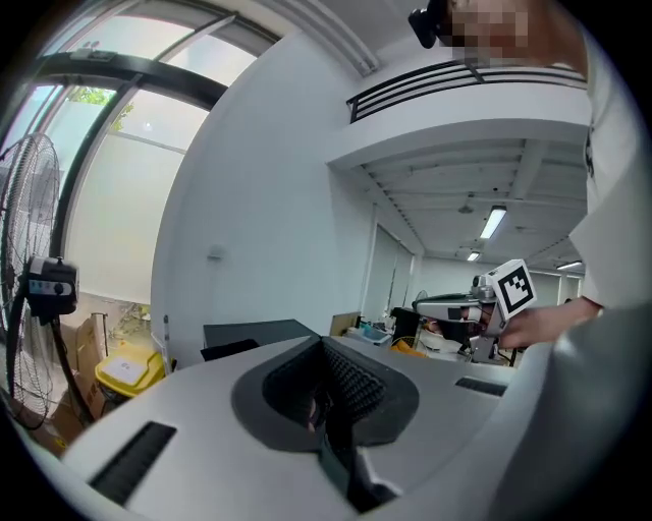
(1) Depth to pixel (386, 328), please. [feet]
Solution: 10.5
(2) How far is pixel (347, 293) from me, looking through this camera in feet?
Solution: 6.7
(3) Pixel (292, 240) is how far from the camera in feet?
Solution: 4.3
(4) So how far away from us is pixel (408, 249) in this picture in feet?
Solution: 14.3
